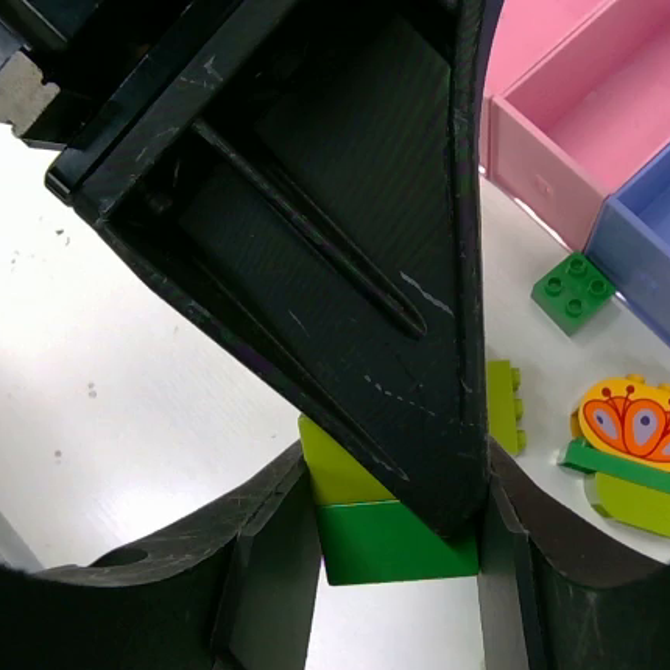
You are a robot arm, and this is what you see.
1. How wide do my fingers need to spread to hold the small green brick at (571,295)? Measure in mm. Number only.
35
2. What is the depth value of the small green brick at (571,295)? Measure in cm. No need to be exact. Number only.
33
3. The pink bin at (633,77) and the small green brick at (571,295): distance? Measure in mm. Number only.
152
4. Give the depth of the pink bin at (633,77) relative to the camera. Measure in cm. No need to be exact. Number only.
37
